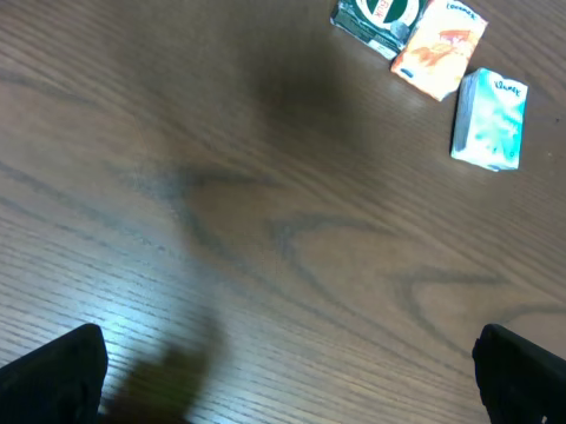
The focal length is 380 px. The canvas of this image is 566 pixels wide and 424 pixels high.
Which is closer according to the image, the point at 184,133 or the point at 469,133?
the point at 184,133

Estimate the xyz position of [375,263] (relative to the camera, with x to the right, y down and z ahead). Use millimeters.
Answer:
(73, 41, 303)

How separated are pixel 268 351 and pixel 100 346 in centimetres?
19.6

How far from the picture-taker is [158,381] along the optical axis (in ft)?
0.846

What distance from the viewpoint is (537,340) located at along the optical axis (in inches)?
13.31

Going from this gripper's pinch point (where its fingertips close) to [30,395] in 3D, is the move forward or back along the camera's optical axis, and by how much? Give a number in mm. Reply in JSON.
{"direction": "back", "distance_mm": 23}

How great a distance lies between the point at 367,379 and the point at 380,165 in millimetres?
169

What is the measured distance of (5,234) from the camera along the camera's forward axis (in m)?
0.241

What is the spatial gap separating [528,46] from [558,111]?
0.068 meters

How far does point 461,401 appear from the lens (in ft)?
1.033

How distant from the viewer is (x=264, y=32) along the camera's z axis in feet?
0.960

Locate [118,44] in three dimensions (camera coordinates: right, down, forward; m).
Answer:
(-0.114, -0.117, 0.266)

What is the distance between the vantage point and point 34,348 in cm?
24.1

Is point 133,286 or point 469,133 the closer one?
point 133,286

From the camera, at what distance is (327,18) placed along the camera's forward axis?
1.004 ft

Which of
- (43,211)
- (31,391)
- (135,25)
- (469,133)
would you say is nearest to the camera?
(31,391)

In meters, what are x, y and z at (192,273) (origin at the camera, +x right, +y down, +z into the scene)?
(-0.063, 0.043, 0.268)

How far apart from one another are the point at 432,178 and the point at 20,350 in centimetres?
32.3

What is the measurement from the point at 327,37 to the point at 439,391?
30.2 cm

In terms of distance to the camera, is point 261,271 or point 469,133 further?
point 469,133

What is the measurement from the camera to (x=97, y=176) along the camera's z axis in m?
0.257

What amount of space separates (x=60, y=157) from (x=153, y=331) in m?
0.132

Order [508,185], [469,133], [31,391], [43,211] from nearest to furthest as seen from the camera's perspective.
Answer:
[31,391]
[43,211]
[469,133]
[508,185]

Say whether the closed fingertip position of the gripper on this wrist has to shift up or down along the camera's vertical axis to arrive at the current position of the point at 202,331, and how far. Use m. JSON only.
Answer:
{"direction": "down", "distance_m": 0.050}

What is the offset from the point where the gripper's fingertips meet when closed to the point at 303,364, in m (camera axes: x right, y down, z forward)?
(0.015, 0.079, 0.188)

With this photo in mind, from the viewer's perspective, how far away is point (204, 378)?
0.871 ft

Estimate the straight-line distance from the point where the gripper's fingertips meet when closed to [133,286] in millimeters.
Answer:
192
